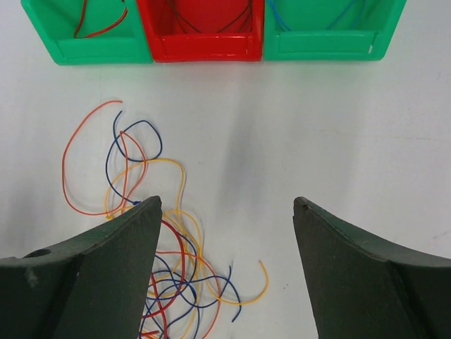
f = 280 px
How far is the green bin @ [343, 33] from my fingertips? 21.8 cm
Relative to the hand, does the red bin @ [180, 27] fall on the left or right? left
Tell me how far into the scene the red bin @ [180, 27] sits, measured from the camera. 32.7 cm
